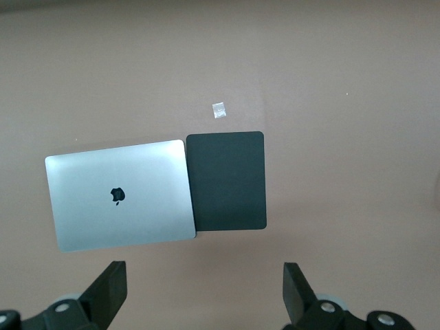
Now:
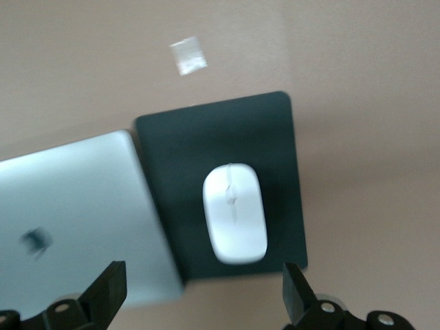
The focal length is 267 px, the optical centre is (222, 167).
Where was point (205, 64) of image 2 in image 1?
[225, 115]
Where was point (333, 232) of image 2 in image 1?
[281, 207]
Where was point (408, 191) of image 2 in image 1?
[318, 188]
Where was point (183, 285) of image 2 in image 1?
[196, 233]
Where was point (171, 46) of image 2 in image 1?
[211, 105]
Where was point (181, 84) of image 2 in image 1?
[213, 122]
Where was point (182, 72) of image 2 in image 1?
[214, 117]
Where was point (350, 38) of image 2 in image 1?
[291, 113]
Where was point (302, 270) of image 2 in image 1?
[264, 230]
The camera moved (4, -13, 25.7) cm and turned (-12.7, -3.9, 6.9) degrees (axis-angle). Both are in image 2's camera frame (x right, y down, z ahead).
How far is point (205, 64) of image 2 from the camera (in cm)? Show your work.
In image 1: (225, 115)
Lens distortion: small
Corrected for the turn = (225, 115) rotated by (12.7, 3.9, -6.9) degrees = (234, 48)
Disparity in x = 234 - 205 = 29 px
Pixels from centre = 234 - 222 = 12 px
Depth = (focal length × move right - pixels from centre × move ahead) / disparity = (267 × 4 - 12 × 25.7) / 29 = (1068 - 308.4) / 29 = 759.6 / 29 = 26.2 cm
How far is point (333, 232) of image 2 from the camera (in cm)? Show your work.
In image 1: (281, 207)
Lens distortion: small
Corrected for the turn = (281, 207) rotated by (12.7, 3.9, -6.9) degrees = (301, 139)
Disparity in y = 139 - 232 = -93 px
Pixels from centre = 139 - 167 = -28 px
Depth = (focal length × move down - pixels from centre × move ahead) / disparity = (267 × (-13) - (-28) × 25.7) / (-93) = (-3471 - (-719.6)) / (-93) = -2751.4 / (-93) = 29.6 cm
